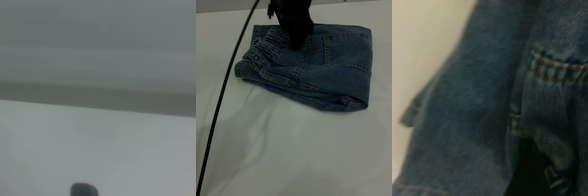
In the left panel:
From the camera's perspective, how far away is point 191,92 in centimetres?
66.9

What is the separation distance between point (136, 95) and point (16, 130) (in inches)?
7.72

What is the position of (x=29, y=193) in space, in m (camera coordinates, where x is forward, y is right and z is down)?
(0.569, -0.092, 0.129)

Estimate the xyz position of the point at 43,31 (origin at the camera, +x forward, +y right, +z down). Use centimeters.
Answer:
(58.8, -7.6, -9.2)

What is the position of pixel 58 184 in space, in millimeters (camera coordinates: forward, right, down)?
(572, -53, 116)

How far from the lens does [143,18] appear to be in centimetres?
54.6

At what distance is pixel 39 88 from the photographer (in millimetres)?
690

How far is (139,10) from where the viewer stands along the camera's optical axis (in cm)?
53.2

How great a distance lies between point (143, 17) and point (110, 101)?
17.2cm

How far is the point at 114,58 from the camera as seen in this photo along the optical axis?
0.632 meters

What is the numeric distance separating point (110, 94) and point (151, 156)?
5.44 inches

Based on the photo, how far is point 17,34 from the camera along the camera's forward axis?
0.600 metres

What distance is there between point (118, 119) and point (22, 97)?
0.564ft

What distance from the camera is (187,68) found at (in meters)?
0.638

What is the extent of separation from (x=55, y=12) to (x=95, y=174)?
22.1 centimetres

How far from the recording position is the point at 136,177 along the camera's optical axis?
22.54 inches

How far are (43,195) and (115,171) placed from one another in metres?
0.101

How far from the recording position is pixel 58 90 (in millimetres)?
688
